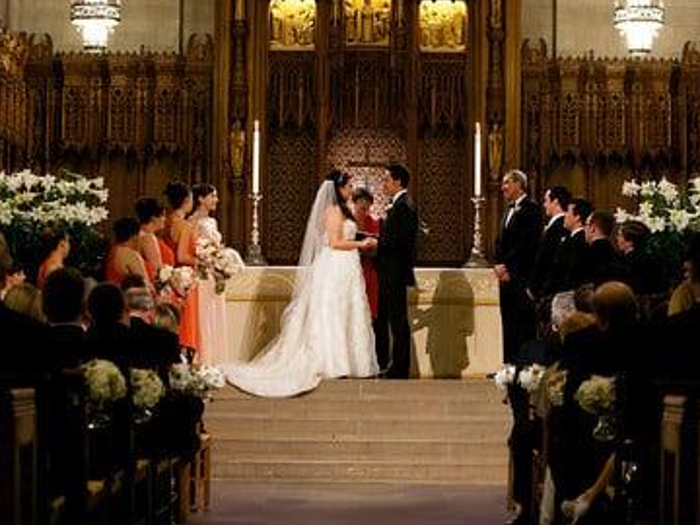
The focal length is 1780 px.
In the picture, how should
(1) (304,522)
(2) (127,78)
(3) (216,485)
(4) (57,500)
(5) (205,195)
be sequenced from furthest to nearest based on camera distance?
(2) (127,78), (5) (205,195), (3) (216,485), (1) (304,522), (4) (57,500)

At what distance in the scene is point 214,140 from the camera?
23.5 m

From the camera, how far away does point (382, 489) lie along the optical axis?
40.7 ft

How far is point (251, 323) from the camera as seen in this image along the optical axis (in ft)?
54.8

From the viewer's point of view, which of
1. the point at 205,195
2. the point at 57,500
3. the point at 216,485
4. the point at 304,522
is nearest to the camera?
the point at 57,500

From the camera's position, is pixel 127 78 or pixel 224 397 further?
pixel 127 78

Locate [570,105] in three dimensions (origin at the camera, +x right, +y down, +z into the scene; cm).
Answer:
(297, -211, 2394)

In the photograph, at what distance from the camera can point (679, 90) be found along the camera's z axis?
2425cm

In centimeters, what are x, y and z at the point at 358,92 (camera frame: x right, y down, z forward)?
(12, -227, 2376)

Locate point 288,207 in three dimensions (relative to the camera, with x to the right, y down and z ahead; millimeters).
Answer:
(-833, -754, 24224)

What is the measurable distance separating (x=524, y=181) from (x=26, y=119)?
11.2m

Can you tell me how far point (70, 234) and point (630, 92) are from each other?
13038 millimetres

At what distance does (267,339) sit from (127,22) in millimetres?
10525

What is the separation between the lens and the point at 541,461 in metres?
9.25

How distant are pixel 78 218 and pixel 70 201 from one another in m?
0.65

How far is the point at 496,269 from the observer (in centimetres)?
1439

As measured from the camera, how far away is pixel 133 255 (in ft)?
41.4

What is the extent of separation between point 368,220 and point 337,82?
23.7 feet

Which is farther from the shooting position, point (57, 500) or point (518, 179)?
point (518, 179)

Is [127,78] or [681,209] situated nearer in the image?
[681,209]

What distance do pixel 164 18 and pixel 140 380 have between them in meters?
18.1

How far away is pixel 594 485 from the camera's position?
7.81 metres

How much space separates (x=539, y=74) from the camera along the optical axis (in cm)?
2391
